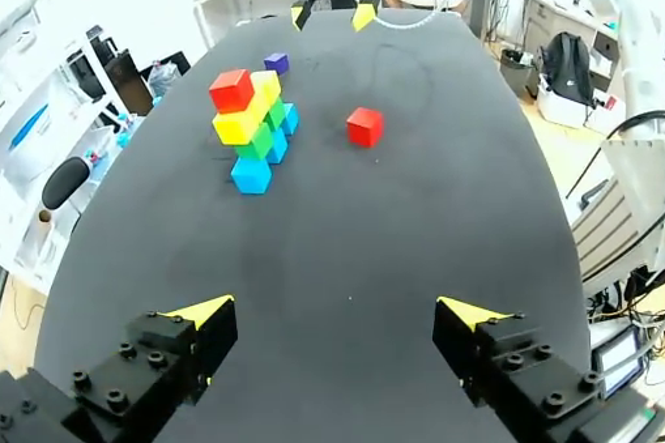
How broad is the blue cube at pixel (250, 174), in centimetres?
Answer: Approx. 4.3cm
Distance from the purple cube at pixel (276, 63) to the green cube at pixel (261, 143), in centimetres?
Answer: Approx. 24.2cm
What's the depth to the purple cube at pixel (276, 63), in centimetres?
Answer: Approx. 43.0cm
